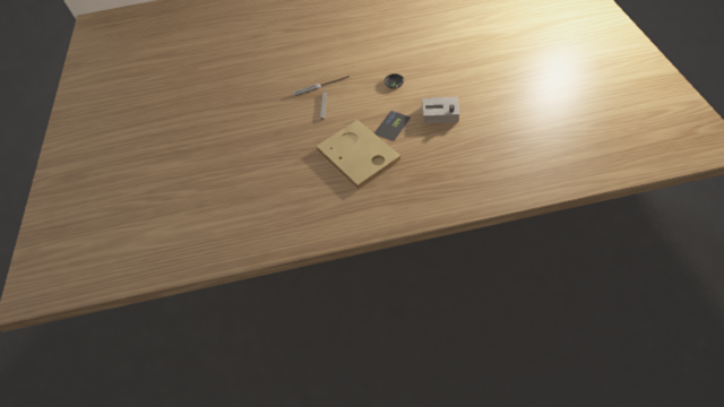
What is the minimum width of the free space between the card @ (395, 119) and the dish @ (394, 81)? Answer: ~3 inches
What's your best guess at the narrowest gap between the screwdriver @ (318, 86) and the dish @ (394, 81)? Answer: ~4 inches
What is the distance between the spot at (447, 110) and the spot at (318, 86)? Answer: ~13 inches
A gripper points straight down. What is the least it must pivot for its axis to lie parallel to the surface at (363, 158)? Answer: ~90 degrees
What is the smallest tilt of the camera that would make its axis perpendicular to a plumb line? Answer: ~54 degrees
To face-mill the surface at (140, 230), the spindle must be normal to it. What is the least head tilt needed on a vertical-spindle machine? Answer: ~0 degrees
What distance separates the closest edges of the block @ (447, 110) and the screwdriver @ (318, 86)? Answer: ~8 inches
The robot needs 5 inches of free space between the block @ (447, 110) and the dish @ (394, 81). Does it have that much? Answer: No
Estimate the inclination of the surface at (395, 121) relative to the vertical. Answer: ~90 degrees
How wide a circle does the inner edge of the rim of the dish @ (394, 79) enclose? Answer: ~2 inches
